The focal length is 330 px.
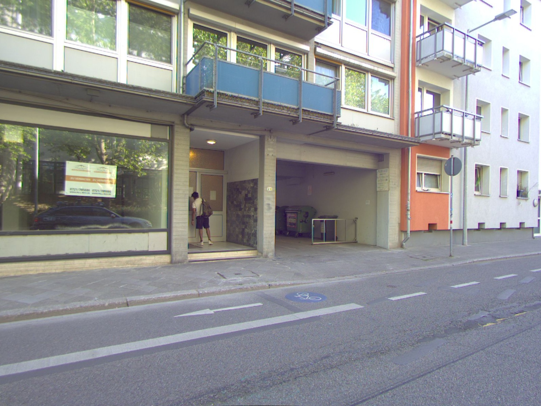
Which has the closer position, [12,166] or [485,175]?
[12,166]

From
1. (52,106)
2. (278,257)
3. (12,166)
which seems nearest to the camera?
(52,106)

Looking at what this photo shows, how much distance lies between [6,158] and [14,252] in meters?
5.66

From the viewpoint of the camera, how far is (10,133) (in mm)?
6743

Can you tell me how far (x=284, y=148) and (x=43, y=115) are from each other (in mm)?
6327

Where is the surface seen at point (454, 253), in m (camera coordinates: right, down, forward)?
(6.06, 1.61, 11.09)

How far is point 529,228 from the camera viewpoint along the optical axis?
1808 centimetres

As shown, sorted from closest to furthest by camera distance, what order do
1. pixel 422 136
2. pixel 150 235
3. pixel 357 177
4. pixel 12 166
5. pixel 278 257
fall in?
1. pixel 150 235
2. pixel 278 257
3. pixel 12 166
4. pixel 422 136
5. pixel 357 177

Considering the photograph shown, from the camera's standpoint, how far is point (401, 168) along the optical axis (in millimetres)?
12434

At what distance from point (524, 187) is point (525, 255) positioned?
302 inches

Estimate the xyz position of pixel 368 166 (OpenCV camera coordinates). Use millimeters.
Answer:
(3674, -1326, 12669)

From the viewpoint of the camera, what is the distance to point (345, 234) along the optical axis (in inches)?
558

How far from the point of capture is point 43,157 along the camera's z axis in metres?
14.7

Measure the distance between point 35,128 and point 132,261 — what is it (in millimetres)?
3422

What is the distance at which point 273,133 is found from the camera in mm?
9664

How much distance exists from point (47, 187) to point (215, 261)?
49.3ft

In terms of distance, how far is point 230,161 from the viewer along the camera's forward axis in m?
11.3

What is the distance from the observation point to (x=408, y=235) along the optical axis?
12.9m

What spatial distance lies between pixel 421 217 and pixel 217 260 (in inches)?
335

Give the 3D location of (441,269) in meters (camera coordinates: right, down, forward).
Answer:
(4.46, 1.66, 8.78)

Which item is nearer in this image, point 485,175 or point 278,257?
point 278,257

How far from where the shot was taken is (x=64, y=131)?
7361 millimetres

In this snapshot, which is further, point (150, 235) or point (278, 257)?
point (278, 257)
